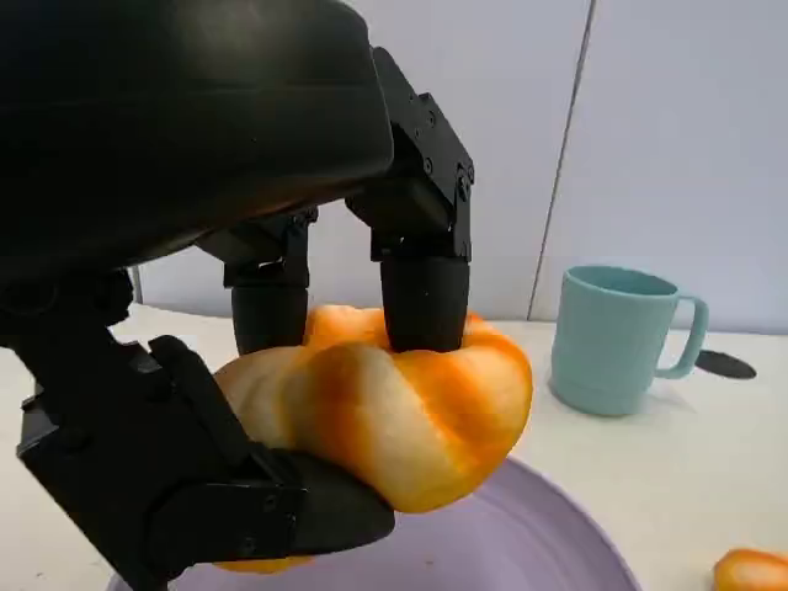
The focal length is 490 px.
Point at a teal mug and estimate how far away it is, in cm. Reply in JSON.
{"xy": [617, 310], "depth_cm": 33.3}
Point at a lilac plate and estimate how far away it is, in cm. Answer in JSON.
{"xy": [515, 536], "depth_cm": 23.6}
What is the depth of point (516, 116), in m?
0.44
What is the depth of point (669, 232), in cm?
49.7
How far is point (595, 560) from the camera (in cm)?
20.9
